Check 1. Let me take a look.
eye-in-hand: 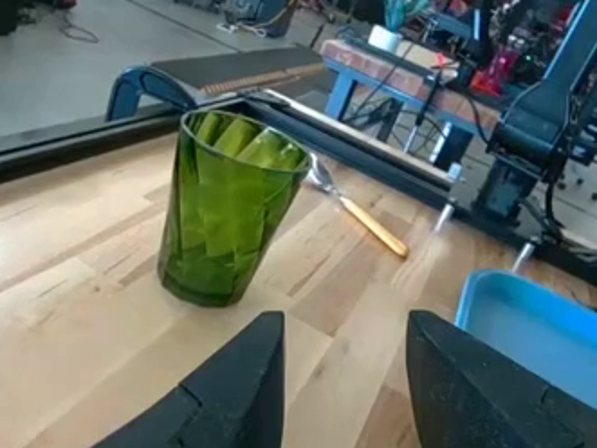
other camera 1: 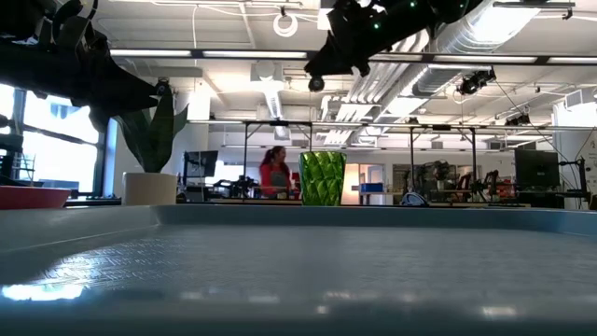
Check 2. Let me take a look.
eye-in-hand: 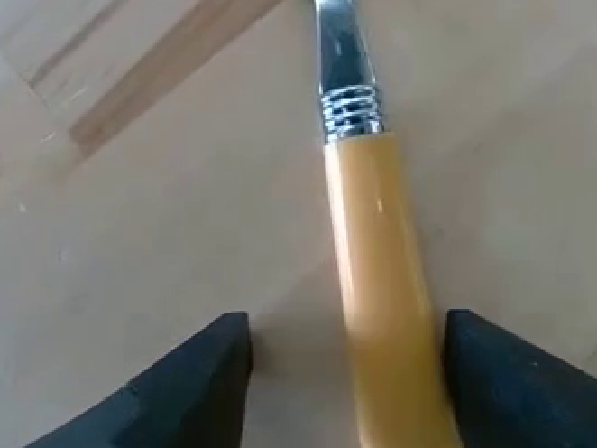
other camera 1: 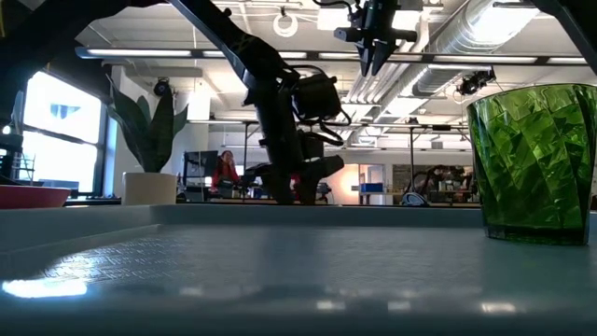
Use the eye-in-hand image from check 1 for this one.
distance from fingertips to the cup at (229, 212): 267 mm.
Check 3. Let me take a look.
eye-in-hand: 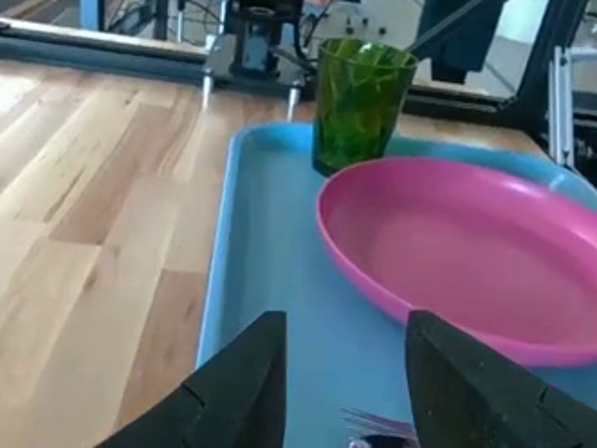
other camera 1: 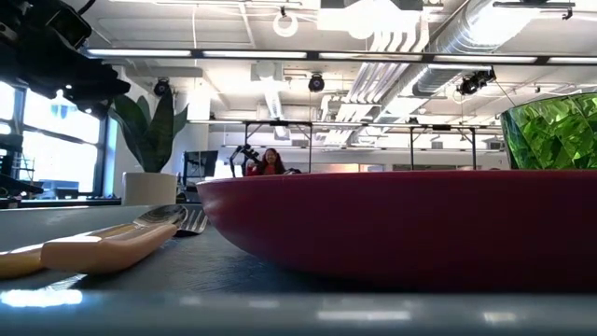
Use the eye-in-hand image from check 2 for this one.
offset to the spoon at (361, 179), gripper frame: Right by 0 mm / up by 31 mm / back by 1 mm.
